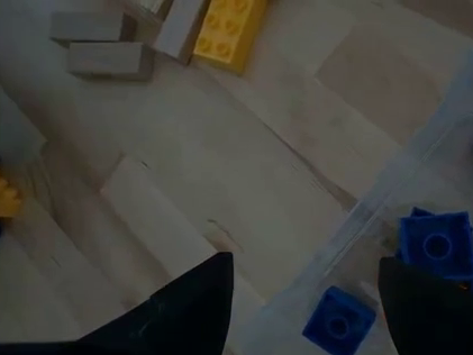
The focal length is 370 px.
Prompt: Quick check: does the small blue block at pixel (342, 320) need to move right to match the stationary gripper's horizontal position?
Response: No

Prompt: Suppose the gripper extends 3 cm forward. Do the fingertips end up short of the point level with the small blue block at pixel (342, 320)?
Response: Yes

